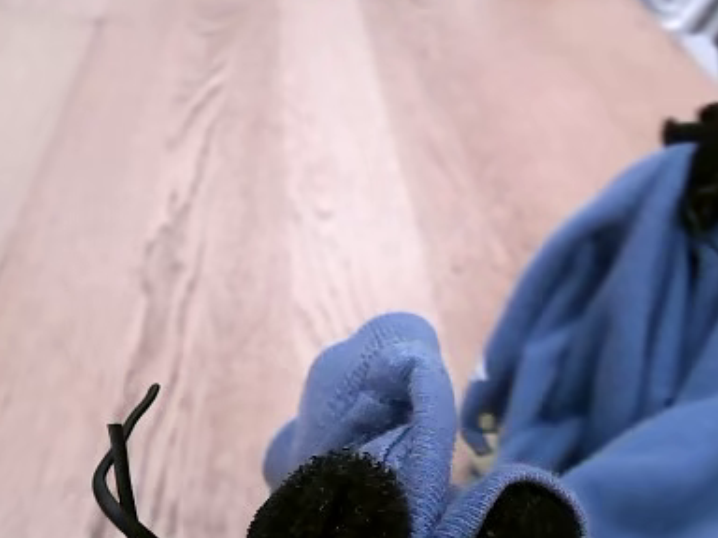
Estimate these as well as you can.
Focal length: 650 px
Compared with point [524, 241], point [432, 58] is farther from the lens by 15.6 cm.
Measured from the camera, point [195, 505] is 23.2 cm away.
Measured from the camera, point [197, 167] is 37.8 cm away.
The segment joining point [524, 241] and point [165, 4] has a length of 35.2 cm.
